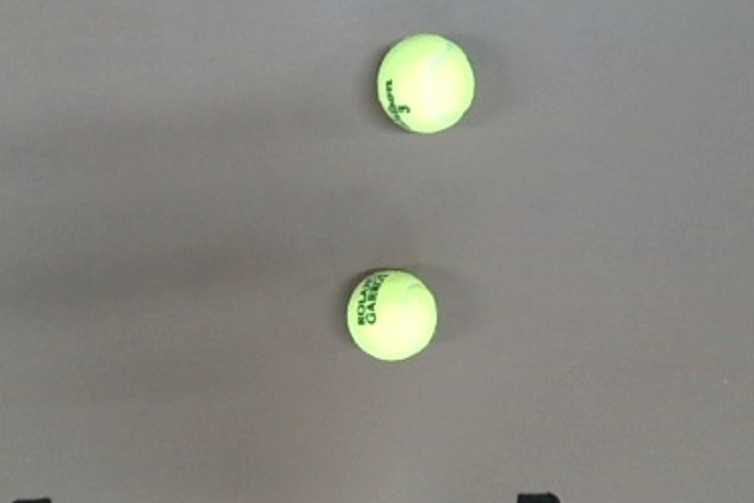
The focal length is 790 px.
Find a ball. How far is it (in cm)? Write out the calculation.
Position in the image: (425, 71)
Endpoints: (426, 35), (426, 132)
Span in pixels = 132 - 35 = 97 px
Actual span ≈ 6.5 cm
Depth = focal length × actual span / span in pixels = 790 × 6.5 / 97 = 52.9 cm
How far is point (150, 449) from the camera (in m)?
0.666
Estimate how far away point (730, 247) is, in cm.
61.5
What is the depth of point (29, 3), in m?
0.562
